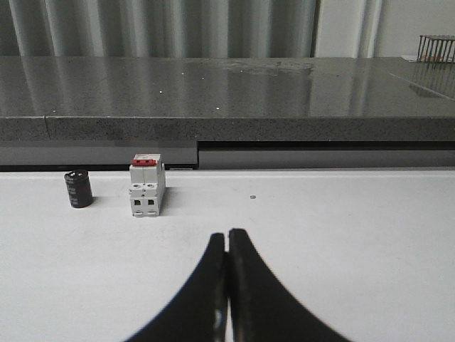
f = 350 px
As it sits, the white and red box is 72 millimetres tall.
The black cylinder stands 46 millimetres high.
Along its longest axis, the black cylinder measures 52 millimetres.
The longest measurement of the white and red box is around 83 millimetres.
